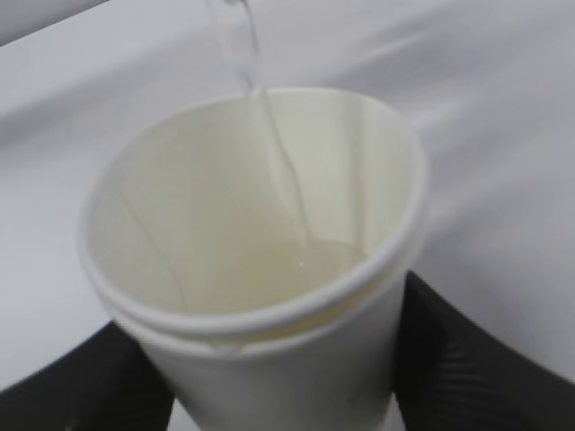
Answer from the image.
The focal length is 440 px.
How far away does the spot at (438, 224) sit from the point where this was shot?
Somewhere near 19.5 centimetres.
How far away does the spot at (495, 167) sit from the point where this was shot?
Somewhere near 21.0 centimetres.
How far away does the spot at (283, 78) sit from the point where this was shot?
Somewhere near 33.1 centimetres.
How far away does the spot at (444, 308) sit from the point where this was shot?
Somewhere near 9.1 centimetres.
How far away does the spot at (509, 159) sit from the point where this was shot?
Somewhere near 21.1 centimetres.
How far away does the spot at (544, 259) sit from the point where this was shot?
Somewhere near 17.0 centimetres.
